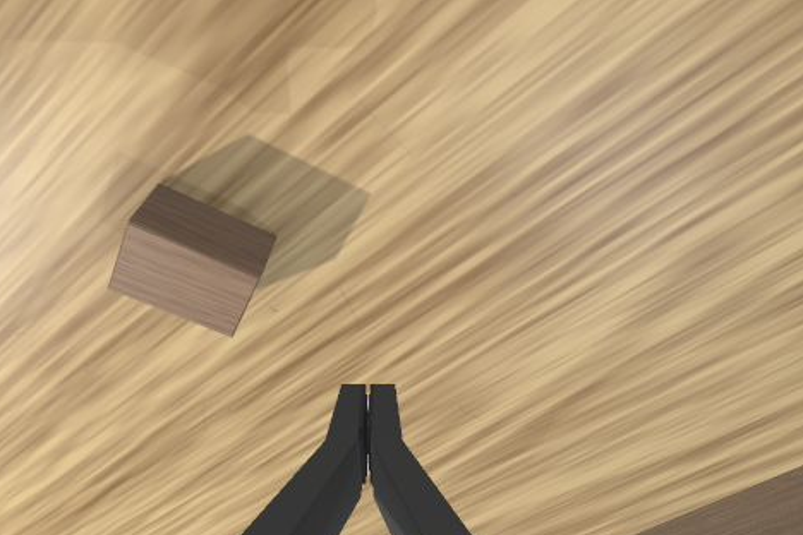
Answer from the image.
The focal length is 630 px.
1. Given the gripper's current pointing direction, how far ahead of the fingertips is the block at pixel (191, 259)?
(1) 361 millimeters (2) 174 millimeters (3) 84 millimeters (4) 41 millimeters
3
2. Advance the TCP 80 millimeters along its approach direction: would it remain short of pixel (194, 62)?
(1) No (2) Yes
2
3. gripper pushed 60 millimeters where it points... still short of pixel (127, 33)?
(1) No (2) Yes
2
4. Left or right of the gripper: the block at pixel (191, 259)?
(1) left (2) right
1
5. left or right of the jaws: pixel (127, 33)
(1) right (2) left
2
